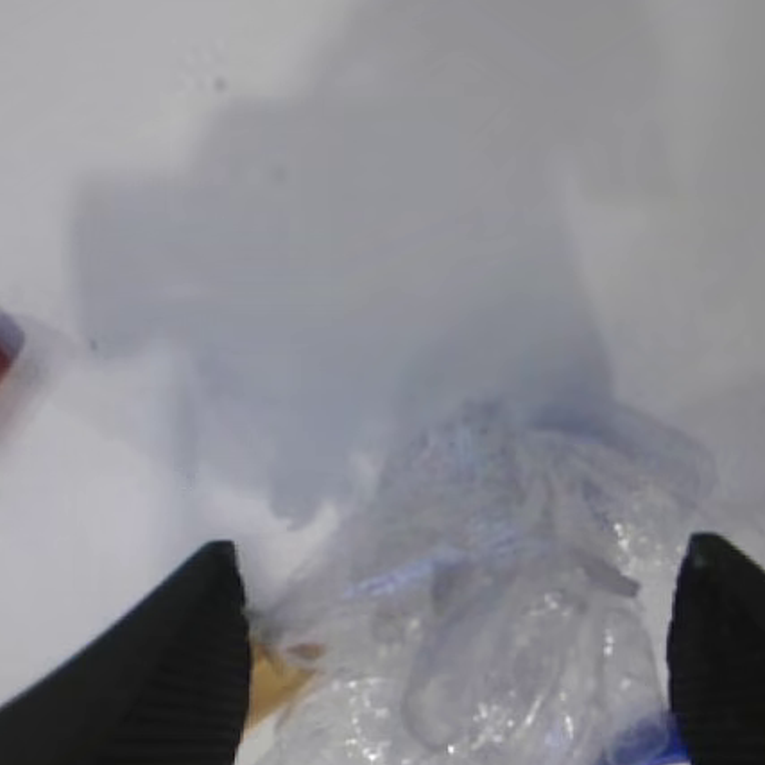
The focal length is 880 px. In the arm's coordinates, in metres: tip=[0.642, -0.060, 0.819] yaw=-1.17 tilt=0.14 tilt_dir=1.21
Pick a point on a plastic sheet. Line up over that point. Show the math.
Plastic sheet: at (495, 645)
Where the gripper would land: (464, 488)
Gap right in the image ≈ 0.005 m
Gap up in the image ≈ -0.028 m
Image right, in the arm's axes = (cos(yaw), sin(yaw)) = (cos(-1.17), sin(-1.17)) = (0.390, -0.921)
Image up, in the arm's axes = (-sin(yaw), cos(yaw)) = (0.921, 0.390)
Move = gap right × image right + gap up × image up = 0.005 × (0.390, -0.921) + (-0.028) × (0.921, 0.390) = (-0.024, -0.016) m
Goal = tip + move = (0.642, -0.060) + (-0.024, -0.016) = (0.618, -0.076) m
Length of the move = √((-0.024)² + (-0.016)²) = 0.029 m
Already lined up (within 0.02 m)? 0.029 ≥ 0.02, so no
